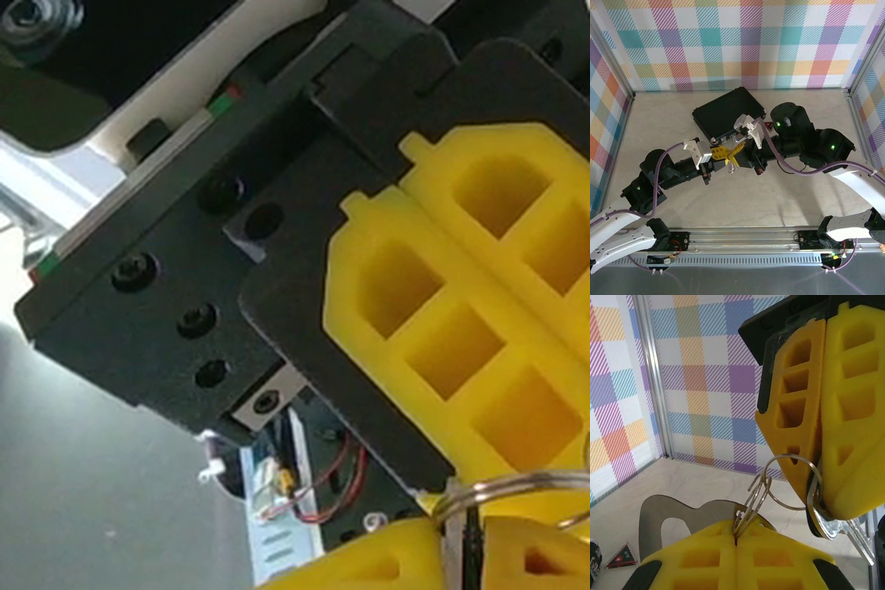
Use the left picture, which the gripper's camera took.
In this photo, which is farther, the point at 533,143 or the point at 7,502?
the point at 7,502

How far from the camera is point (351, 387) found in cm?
11.7

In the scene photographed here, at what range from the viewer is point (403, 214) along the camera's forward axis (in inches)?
4.69

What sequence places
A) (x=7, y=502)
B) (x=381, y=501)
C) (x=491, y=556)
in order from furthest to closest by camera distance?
1. (x=7, y=502)
2. (x=381, y=501)
3. (x=491, y=556)

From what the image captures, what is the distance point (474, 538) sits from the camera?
3.35 inches

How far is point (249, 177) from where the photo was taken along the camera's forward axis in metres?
0.134

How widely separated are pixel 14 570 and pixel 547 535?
2.020 ft

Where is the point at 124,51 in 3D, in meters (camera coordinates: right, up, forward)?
(-0.020, 0.030, 0.114)

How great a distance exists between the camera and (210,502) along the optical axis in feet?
1.963

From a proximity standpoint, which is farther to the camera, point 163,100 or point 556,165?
point 163,100

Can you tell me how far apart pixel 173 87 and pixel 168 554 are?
18.91 inches

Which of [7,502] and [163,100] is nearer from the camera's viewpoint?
[163,100]

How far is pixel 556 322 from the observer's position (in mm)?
110

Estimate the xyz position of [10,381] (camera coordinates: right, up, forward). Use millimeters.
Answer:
(-211, -64, 743)

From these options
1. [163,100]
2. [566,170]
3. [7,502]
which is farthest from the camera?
[7,502]

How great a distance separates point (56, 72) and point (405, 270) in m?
0.048

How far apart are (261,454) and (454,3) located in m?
0.480

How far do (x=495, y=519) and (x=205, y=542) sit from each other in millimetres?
517

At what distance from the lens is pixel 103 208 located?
140 millimetres

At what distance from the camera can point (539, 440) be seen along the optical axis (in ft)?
0.365

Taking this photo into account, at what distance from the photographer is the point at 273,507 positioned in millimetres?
567

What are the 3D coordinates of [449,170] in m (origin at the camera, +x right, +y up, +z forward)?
(0.020, 0.016, 0.118)
